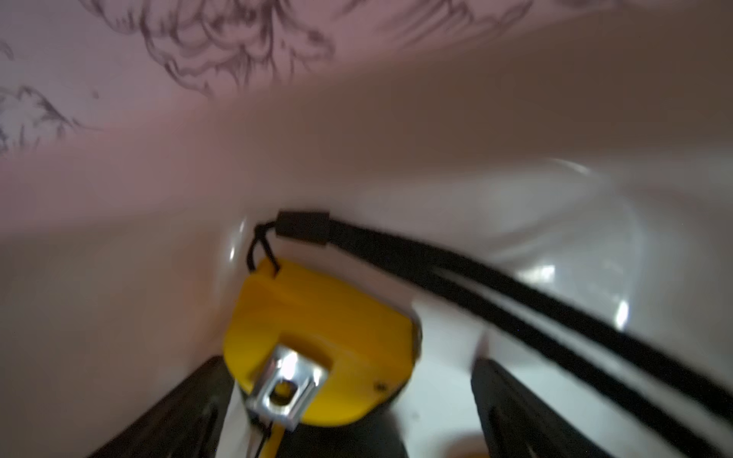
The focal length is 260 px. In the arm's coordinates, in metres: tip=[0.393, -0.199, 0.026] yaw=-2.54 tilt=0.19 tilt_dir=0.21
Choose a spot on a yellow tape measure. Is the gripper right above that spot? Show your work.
Yellow tape measure: pixel (317, 336)
Where the gripper would land: (358, 370)
Offset right in the image ≈ -0.010 m
Offset up in the image ≈ 0.028 m
Image right, in the arm's axes = (cos(yaw), sin(yaw)) = (cos(-2.54), sin(-2.54)) = (-0.824, -0.566)
Image up, in the arm's axes = (-sin(yaw), cos(yaw)) = (0.566, -0.824)
Move = offset right * image right + offset up * image up = -0.010 * (-0.824, -0.566) + 0.028 * (0.566, -0.824) = (0.024, -0.017) m
Goal = tip + move = (0.393, -0.199) + (0.024, -0.017) = (0.417, -0.216) m
Length of the move = sqrt(0.024^2 + (-0.017)^2) = 0.029 m
Lined up (within 0.02 m)? 0.029 >= 0.02, so no
